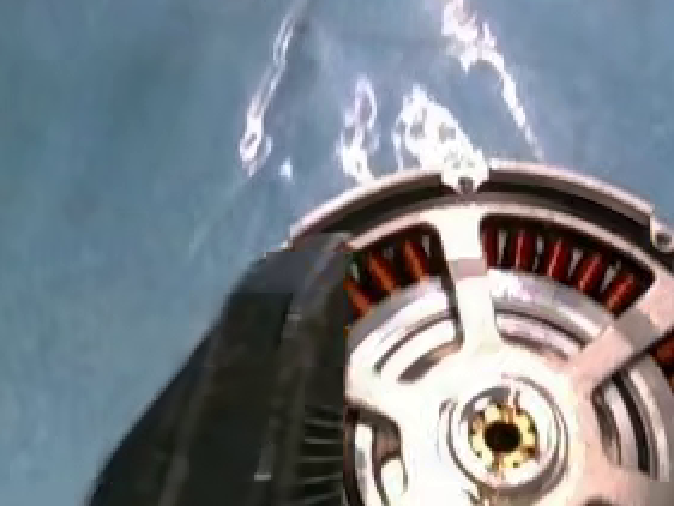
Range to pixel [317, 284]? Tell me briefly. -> Pixel [317, 284] is at a depth of 8.6 cm.
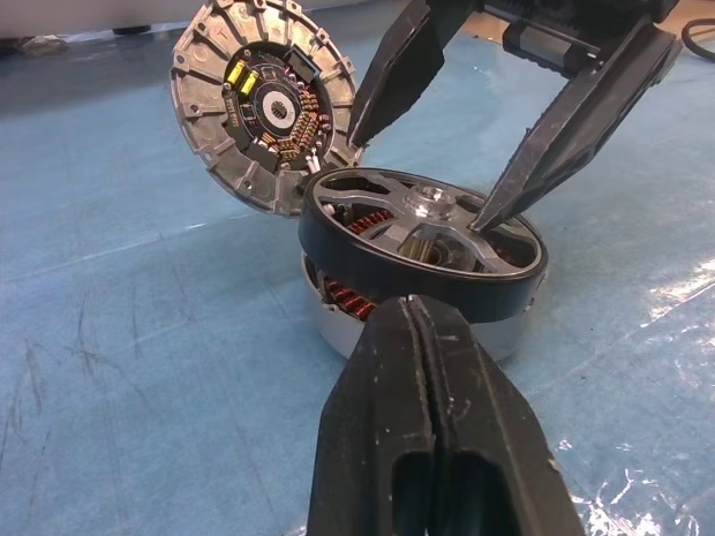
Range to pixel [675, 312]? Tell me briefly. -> Pixel [675, 312] is at a depth of 19.2 cm.
